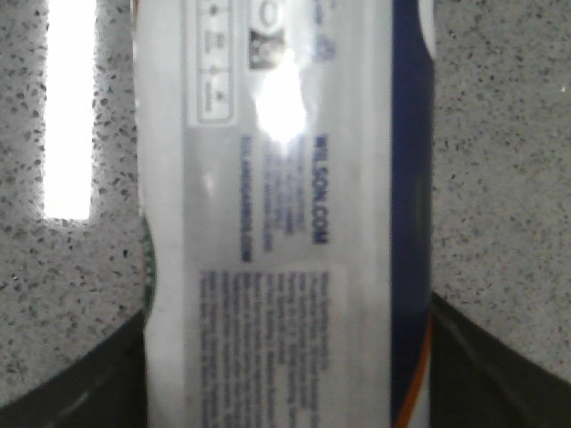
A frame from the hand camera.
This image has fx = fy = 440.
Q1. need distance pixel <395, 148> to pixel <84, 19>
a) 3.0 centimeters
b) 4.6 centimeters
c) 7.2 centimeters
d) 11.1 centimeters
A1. d

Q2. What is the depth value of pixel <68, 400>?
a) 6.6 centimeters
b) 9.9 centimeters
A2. a

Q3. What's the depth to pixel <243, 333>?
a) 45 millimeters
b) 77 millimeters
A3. b

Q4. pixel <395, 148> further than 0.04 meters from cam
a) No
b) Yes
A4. b

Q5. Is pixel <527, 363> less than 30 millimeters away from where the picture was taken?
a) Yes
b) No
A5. b

